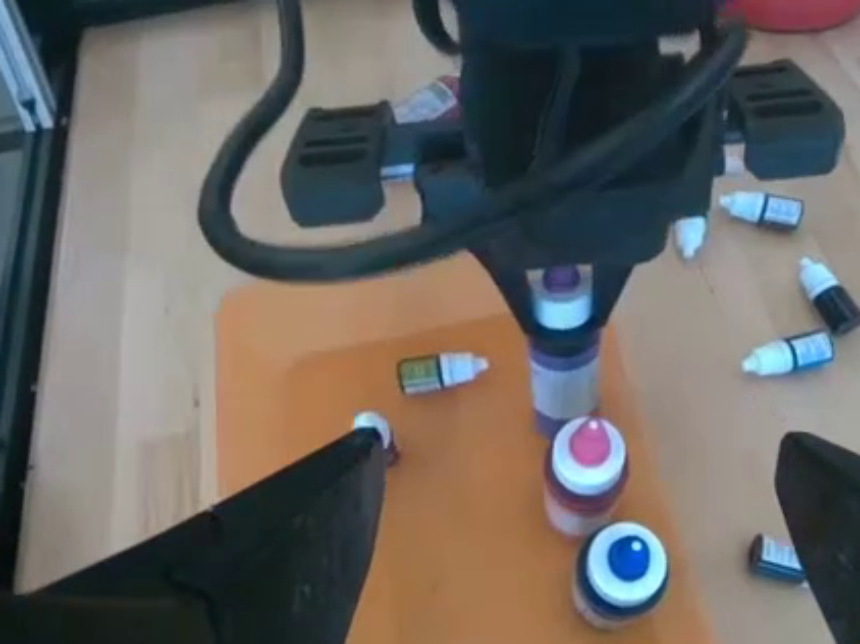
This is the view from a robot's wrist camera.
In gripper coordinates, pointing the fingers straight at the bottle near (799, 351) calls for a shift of 14 cm to the right and 7 cm down.
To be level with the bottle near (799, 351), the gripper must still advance 24 cm.
